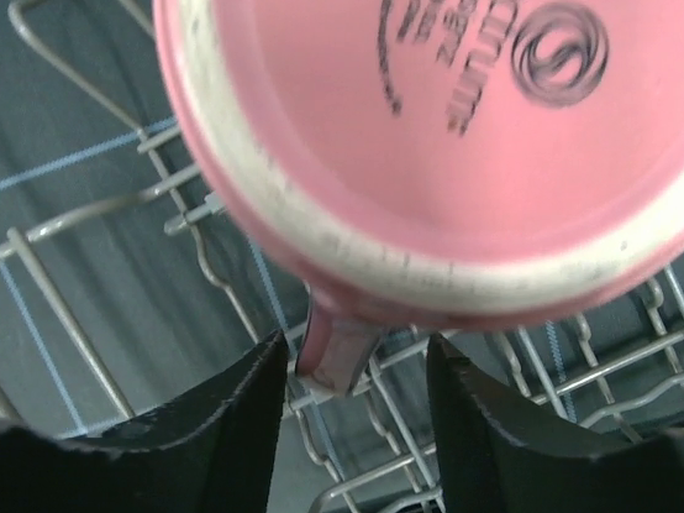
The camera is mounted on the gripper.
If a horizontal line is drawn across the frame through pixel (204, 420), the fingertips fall above it.
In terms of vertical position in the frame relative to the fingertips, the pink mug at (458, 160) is further up.
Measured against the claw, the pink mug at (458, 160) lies right.
